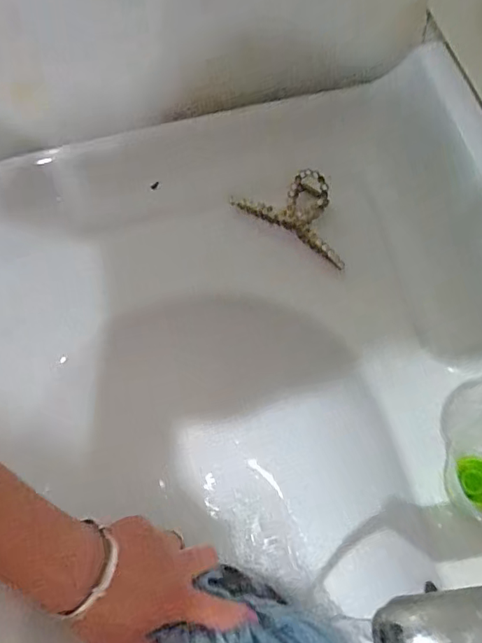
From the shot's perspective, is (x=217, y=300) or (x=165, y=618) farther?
(x=217, y=300)

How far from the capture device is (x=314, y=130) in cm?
42.8

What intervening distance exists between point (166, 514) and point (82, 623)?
12.7 centimetres

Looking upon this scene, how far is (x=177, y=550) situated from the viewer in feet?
1.30

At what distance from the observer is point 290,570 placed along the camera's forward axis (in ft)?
1.45

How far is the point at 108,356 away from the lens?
44.0 centimetres

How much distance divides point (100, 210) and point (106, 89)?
0.10 meters

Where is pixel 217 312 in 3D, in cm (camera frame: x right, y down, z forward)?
(-1.9, -0.7, 43.2)

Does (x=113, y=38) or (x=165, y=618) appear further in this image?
(x=113, y=38)

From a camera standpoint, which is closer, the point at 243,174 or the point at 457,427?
the point at 457,427

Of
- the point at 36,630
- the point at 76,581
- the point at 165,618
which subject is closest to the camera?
the point at 76,581

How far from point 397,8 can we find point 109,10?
0.743 feet

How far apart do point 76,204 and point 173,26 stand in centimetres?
15.7

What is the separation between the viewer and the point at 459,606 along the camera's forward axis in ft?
0.76

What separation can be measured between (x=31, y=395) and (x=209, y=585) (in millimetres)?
213

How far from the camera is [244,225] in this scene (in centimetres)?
44.4

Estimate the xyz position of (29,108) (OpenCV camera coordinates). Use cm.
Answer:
(-17.2, -17.3, 42.7)

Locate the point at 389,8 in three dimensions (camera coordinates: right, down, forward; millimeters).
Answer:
(119, -251, 420)

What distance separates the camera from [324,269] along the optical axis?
41.8 cm

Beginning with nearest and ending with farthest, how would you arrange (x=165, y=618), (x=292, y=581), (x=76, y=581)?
(x=76, y=581) → (x=165, y=618) → (x=292, y=581)

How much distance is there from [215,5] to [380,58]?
0.527 ft

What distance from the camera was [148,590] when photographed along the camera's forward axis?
0.37 meters

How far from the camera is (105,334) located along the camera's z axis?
441mm
